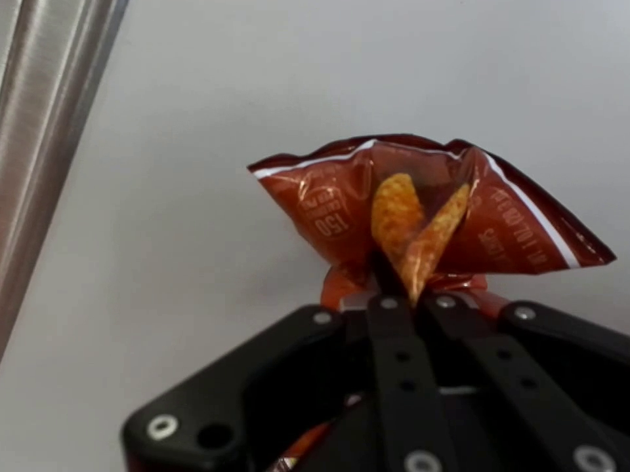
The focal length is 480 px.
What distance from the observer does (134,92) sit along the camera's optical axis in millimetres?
205

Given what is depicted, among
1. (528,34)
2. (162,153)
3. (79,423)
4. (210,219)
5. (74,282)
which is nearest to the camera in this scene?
(528,34)

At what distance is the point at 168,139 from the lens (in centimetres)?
21.7

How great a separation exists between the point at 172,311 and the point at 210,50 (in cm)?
15.0

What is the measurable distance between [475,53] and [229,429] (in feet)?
0.58

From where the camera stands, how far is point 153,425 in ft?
0.28

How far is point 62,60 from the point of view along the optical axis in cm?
19.4

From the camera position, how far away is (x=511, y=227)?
0.464 feet

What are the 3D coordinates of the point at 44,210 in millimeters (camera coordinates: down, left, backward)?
(-13, 135, -236)

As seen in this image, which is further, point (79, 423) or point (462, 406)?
point (79, 423)

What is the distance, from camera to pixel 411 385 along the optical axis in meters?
0.09

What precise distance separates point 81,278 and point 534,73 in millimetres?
247

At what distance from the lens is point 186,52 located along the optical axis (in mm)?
195

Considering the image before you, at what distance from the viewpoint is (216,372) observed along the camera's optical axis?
99 millimetres

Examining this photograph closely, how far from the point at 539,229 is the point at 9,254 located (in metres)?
0.25

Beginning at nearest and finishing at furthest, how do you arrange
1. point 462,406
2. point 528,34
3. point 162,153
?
point 462,406
point 528,34
point 162,153

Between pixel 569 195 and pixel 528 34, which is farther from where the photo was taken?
pixel 569 195

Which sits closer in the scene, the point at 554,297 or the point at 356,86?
the point at 356,86

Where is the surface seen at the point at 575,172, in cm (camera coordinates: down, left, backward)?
(-3.0, -12.3, -23.0)

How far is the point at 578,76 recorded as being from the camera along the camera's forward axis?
0.669 ft

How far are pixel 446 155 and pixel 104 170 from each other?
0.16m

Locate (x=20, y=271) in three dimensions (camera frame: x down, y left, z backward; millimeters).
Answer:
(20, 161, -258)

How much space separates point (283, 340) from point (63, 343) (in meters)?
0.24
